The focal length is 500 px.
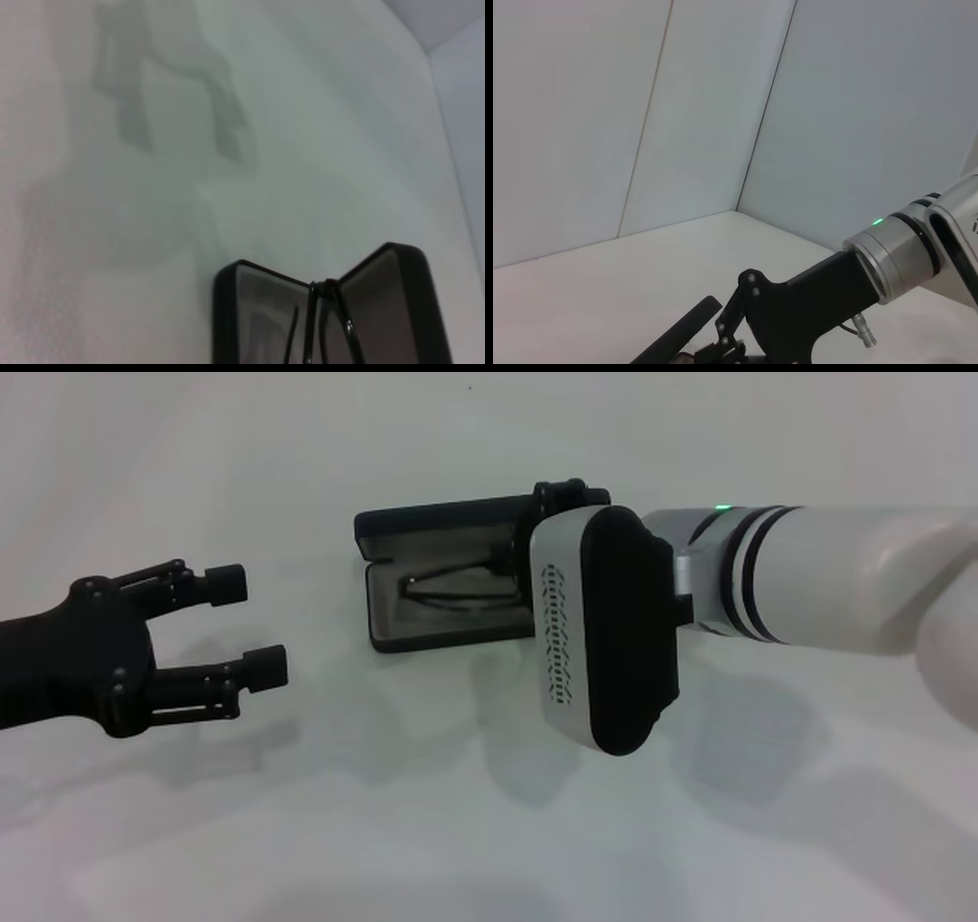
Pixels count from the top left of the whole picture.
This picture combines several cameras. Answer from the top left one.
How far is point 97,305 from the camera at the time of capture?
173 millimetres

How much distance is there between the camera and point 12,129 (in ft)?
0.571

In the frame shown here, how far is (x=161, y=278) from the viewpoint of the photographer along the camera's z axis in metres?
0.195

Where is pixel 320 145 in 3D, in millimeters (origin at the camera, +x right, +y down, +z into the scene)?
(50, -23, 323)

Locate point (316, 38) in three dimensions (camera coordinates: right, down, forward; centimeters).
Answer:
(5.5, -10.7, 37.9)

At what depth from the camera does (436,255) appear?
39.0 centimetres

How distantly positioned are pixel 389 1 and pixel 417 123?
146 millimetres

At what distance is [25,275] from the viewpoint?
0.159m

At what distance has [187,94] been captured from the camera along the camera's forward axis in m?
0.245

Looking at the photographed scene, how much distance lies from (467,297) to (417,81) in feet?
0.751

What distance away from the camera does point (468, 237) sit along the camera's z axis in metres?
0.459

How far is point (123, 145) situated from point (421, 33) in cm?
45.9

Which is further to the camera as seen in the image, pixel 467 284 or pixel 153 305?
pixel 467 284

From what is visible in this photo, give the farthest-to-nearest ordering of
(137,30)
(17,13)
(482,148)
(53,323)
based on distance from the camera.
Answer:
(482,148) → (137,30) → (17,13) → (53,323)

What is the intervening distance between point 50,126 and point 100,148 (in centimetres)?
2.0

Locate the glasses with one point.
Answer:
(315, 338)

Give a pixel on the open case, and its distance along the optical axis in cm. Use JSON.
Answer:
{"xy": [249, 318], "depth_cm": 20.3}

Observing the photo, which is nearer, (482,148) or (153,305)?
(153,305)

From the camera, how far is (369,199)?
0.343 m
